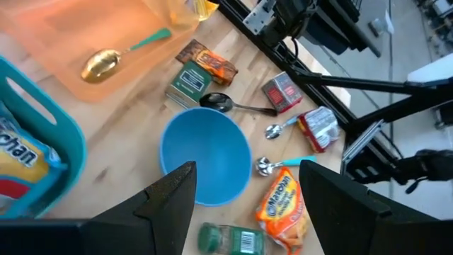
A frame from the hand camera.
can u tell if the blue bowl at pixel [205, 153] is left or right of gripper left
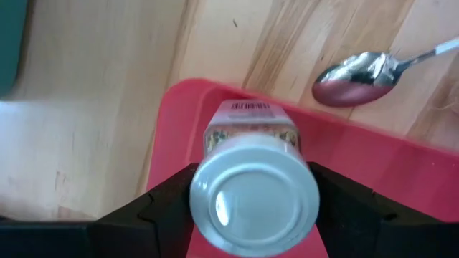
can u tell if the white lid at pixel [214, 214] is left or right of gripper left
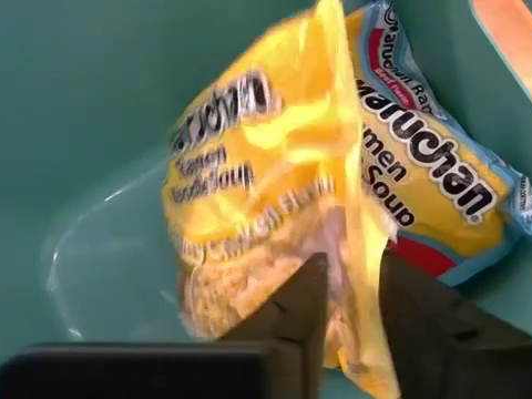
can u tell if the yellow Maruchan ramen packet at pixel [263, 166] is left or right of gripper left
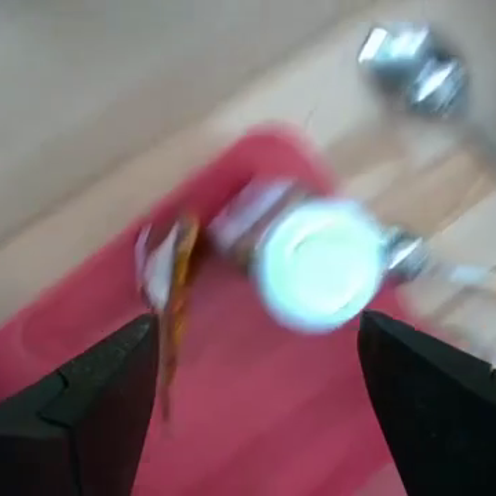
can u tell if the small packet at pixel [166, 270] is left or right of gripper left
